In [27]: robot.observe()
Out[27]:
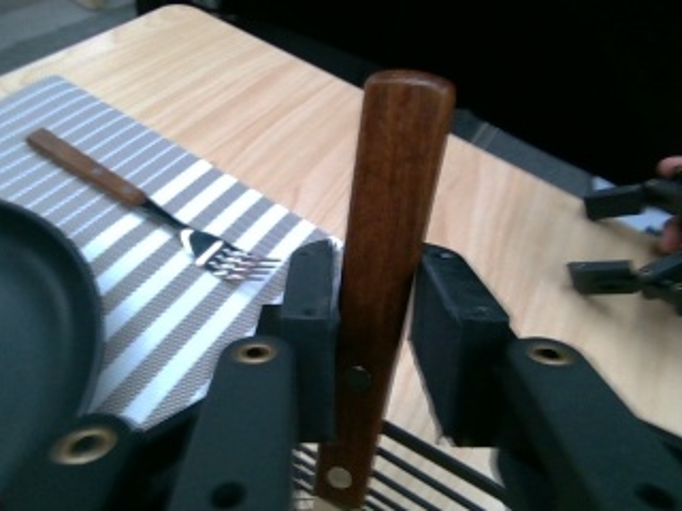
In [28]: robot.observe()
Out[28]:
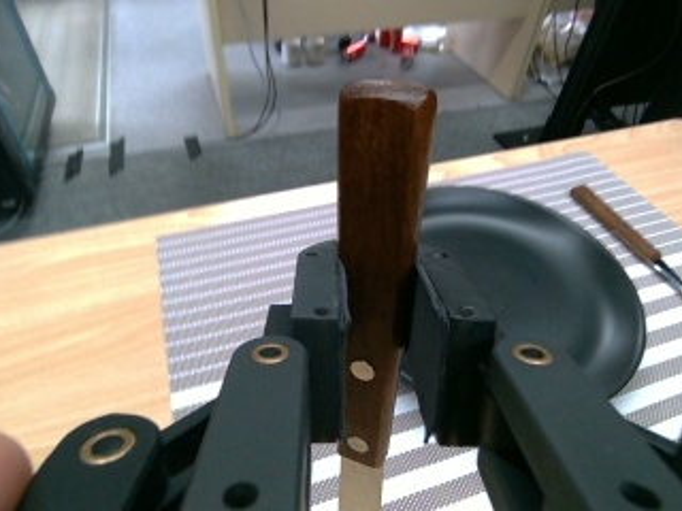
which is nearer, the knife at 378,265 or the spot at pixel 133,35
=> knife at 378,265
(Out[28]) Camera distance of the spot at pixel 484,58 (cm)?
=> 208.0
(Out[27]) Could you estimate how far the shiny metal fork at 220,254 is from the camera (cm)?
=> 28.9
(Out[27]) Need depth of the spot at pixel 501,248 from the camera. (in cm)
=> 34.4
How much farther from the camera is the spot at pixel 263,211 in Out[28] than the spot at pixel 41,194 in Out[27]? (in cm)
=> 12.5
